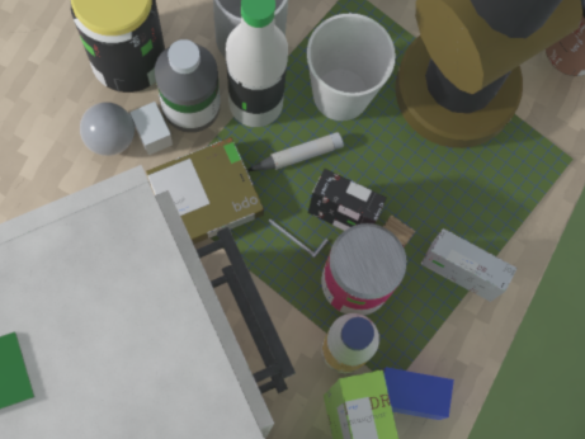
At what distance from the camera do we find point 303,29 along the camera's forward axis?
3.657ft

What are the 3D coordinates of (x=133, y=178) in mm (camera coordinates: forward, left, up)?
(736, 118, 31)

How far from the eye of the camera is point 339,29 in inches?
40.24

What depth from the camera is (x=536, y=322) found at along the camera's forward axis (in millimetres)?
1704

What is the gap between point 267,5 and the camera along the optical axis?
2.835ft

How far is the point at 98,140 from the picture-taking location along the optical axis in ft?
3.347

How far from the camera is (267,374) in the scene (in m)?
0.782

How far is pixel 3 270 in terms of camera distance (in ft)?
2.344

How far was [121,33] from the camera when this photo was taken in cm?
94.7

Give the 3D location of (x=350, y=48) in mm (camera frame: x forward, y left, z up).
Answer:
(1057, -63, 183)

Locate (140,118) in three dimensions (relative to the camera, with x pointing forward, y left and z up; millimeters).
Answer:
(1043, 161, 106)

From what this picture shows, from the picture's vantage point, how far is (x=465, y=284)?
3.390 ft
